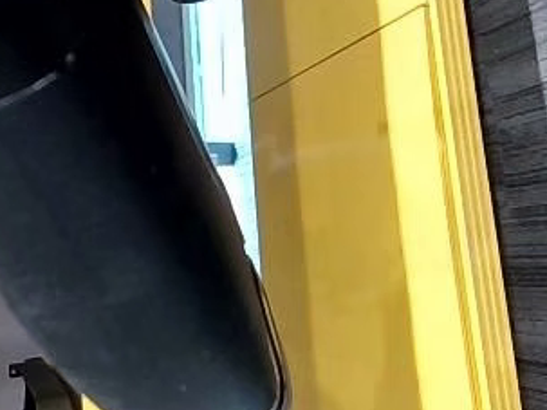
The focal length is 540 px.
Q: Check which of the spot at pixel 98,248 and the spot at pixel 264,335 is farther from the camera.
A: The spot at pixel 264,335.
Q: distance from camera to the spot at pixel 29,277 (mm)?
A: 63 millimeters.
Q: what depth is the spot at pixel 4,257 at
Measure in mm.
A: 61 millimeters.
